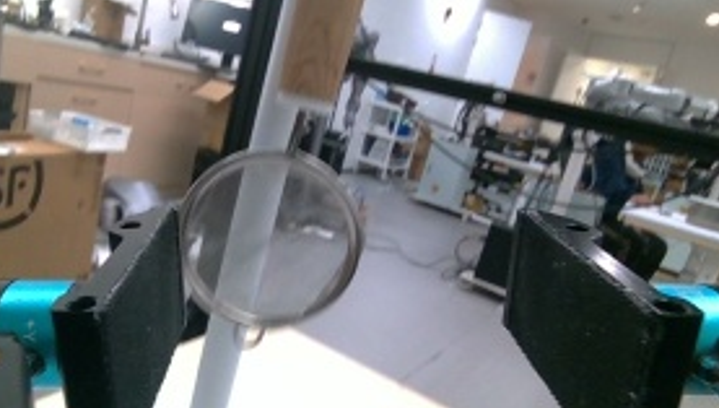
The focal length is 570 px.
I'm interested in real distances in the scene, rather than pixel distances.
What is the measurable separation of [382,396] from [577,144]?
2675mm

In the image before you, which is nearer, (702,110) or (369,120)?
(702,110)

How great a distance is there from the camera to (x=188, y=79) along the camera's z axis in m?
3.134

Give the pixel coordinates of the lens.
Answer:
(271, 237)

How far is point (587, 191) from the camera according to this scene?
3224mm

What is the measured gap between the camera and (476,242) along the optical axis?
390.7cm

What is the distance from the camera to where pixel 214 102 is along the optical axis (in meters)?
2.952

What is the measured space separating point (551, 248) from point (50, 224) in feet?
6.189

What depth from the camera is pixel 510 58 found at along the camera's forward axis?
199.60 inches

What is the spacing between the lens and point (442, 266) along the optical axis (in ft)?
11.512

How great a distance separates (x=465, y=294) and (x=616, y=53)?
3.065 m

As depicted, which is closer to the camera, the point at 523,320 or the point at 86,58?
the point at 523,320

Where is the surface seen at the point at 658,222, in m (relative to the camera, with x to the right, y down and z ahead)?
(1.319, 0.085, 2.676)

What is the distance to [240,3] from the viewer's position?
137.92 inches

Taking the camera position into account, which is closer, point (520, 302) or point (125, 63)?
point (520, 302)

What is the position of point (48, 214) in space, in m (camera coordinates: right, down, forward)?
(-0.981, 0.032, 1.670)

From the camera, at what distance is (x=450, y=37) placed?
17.488ft

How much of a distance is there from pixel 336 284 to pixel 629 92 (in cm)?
277.6
